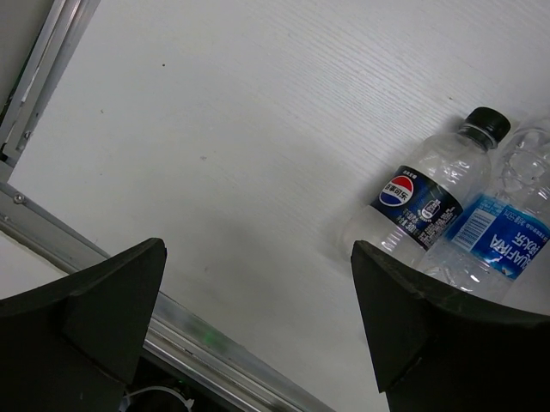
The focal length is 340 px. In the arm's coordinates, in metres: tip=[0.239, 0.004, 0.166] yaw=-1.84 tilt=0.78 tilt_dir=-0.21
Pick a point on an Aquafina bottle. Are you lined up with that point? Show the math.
Aquafina bottle: pixel (501, 243)
Spot straight below the gripper: (275, 208)
Offset right in the image ≈ 0.161 m
Offset up in the image ≈ -0.017 m
Image right, in the arm's axes = (cos(yaw), sin(yaw)) = (cos(-1.84), sin(-1.84)) = (-0.266, -0.964)
Image up, in the arm's axes = (-sin(yaw), cos(yaw)) = (0.964, -0.266)
Move = offset right × image right + offset up × image up = 0.161 × (-0.266, -0.964) + (-0.017) × (0.964, -0.266) = (-0.059, -0.151) m
Goal = tip + move = (0.239, 0.004) + (-0.059, -0.151) = (0.180, -0.147) m
Length of the move = √((-0.059)² + (-0.151)²) = 0.162 m
Lined up (within 0.02 m)? 0.162 ≥ 0.02, so no
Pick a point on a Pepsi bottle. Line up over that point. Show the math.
Pepsi bottle: pixel (427, 195)
Spot straight below the gripper: (275, 208)
Offset right in the image ≈ 0.112 m
Offset up in the image ≈ 0.016 m
Image right, in the arm's axes = (cos(yaw), sin(yaw)) = (cos(-1.84), sin(-1.84)) = (-0.266, -0.964)
Image up, in the arm's axes = (-sin(yaw), cos(yaw)) = (0.964, -0.266)
Move = offset right × image right + offset up × image up = 0.112 × (-0.266, -0.964) + 0.016 × (0.964, -0.266) = (-0.014, -0.112) m
Goal = tip + move = (0.239, 0.004) + (-0.014, -0.112) = (0.225, -0.108) m
Length of the move = √((-0.014)² + (-0.112)²) = 0.113 m
Lined up to begin with (within 0.02 m)? 0.113 ≥ 0.02, so no
